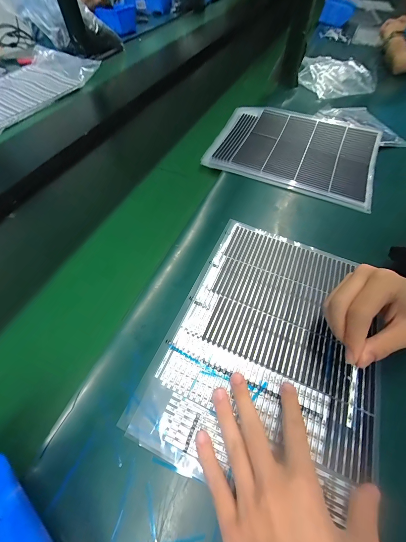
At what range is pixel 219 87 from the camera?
3.239ft

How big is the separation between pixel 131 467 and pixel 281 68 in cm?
93.7

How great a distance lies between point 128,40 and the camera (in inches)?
37.96

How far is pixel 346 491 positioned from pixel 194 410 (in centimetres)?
14.9

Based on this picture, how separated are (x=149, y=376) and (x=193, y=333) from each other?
0.067m

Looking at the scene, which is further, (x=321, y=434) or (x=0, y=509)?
(x=321, y=434)

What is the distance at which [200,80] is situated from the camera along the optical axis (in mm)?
1022

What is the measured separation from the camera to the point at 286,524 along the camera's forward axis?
0.156m

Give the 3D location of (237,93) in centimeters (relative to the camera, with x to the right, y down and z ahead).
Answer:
(13.6, -69.7, 93.8)

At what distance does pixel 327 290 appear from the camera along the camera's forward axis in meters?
0.320

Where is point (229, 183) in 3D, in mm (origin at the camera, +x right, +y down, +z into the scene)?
(49, -161, 437)

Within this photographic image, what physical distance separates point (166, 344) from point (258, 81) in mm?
929

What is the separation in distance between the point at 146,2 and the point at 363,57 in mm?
1042

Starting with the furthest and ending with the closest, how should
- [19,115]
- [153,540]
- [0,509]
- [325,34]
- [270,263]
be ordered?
[325,34], [19,115], [270,263], [153,540], [0,509]

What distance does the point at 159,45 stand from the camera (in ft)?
3.990

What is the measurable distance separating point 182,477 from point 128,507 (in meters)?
0.049

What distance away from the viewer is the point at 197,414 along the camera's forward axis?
0.786 feet

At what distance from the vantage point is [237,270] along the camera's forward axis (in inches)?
13.18

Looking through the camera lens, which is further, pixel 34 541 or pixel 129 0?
pixel 129 0

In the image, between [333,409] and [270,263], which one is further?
[270,263]

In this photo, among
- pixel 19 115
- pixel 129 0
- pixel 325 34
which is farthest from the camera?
pixel 129 0

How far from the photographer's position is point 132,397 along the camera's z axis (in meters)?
0.248

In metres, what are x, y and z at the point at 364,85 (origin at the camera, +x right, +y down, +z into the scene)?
(0.464, -0.532, 0.683)
